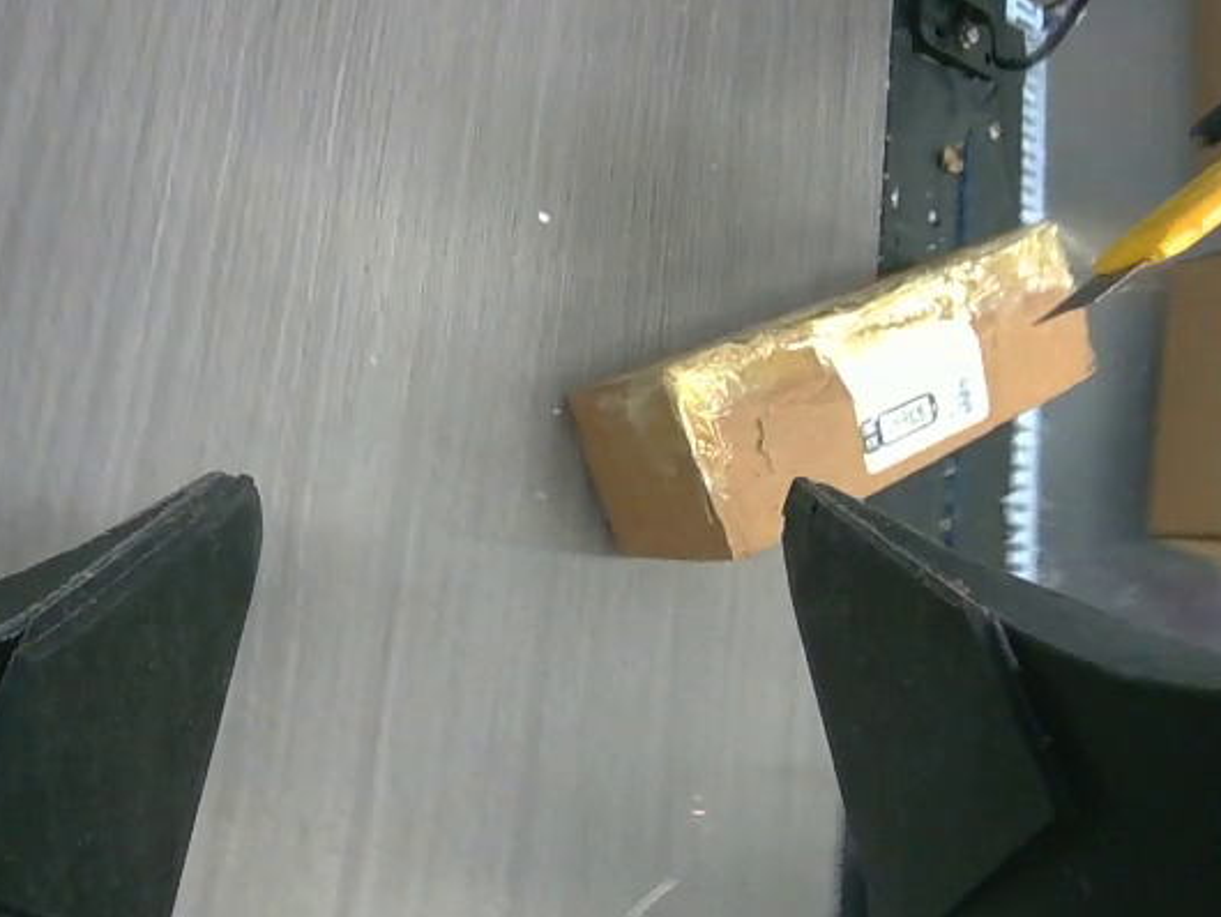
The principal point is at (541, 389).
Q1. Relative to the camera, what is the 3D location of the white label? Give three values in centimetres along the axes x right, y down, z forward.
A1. 14.7, -0.4, 35.4

